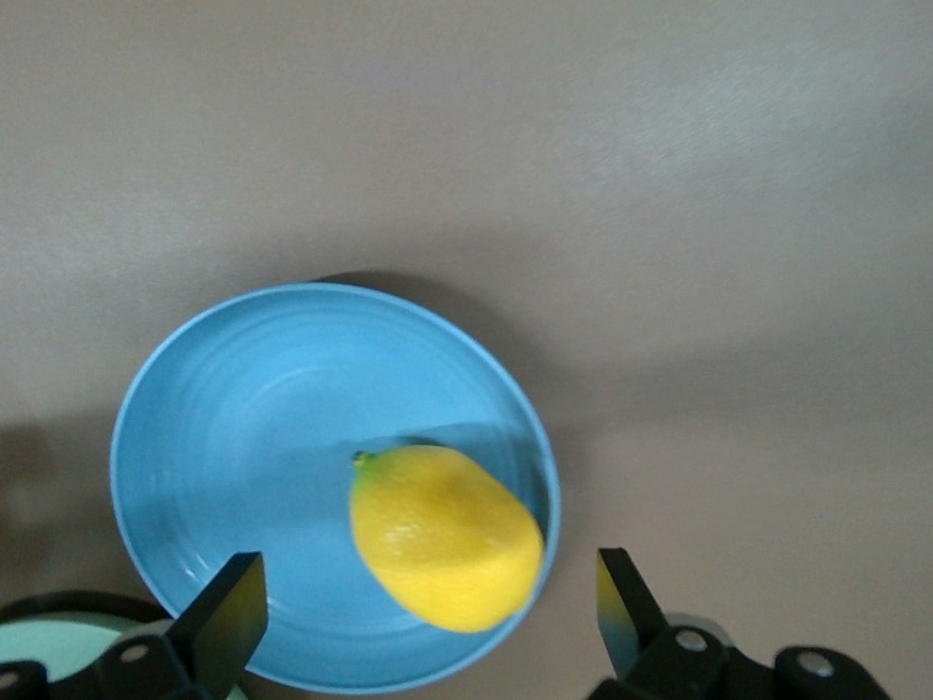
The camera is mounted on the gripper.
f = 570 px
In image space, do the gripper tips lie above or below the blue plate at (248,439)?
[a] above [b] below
[b] below
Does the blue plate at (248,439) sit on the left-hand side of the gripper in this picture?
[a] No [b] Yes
[b] Yes
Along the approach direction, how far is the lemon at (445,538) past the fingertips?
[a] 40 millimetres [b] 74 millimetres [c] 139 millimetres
[a] 40 millimetres
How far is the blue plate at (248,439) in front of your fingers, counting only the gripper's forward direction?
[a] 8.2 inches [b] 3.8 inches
[b] 3.8 inches
